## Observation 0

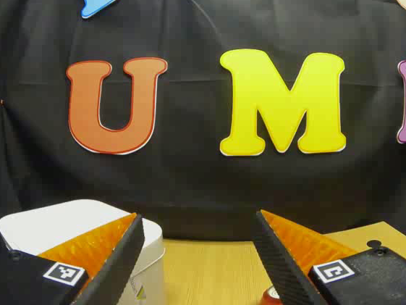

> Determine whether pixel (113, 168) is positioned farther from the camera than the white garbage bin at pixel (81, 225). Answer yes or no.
yes
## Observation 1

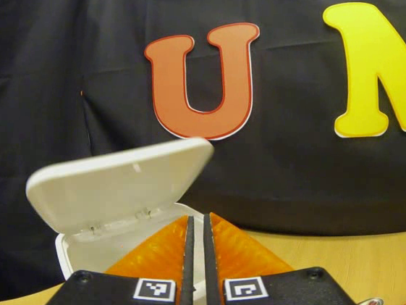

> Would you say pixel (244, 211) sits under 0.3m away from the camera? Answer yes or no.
no
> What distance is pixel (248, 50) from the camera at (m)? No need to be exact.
~0.43m
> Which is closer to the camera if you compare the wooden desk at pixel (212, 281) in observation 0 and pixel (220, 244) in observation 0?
the wooden desk at pixel (212, 281) in observation 0
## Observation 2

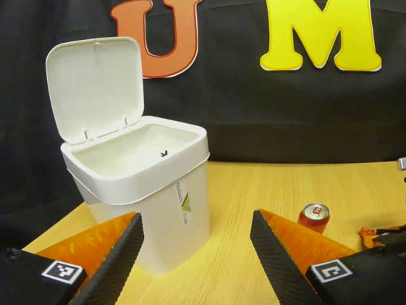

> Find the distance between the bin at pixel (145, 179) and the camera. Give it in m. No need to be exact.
~0.27m
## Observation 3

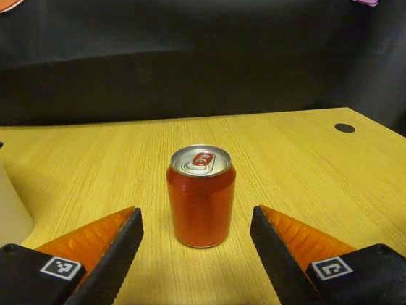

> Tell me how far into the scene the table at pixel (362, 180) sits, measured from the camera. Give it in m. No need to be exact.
~0.31m
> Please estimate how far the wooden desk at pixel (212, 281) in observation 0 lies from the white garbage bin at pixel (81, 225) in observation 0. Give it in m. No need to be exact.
~0.38m
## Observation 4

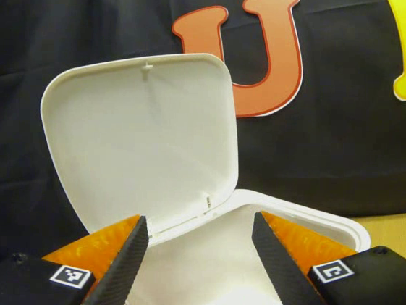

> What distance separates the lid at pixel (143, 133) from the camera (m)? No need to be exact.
~0.19m
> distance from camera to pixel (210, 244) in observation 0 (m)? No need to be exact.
~0.67m
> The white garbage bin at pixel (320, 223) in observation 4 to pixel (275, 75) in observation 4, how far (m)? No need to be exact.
~0.33m
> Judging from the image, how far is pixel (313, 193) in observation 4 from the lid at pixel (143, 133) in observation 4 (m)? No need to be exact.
~0.43m
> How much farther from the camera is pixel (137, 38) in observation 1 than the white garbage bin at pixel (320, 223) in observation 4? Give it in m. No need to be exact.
0.36m
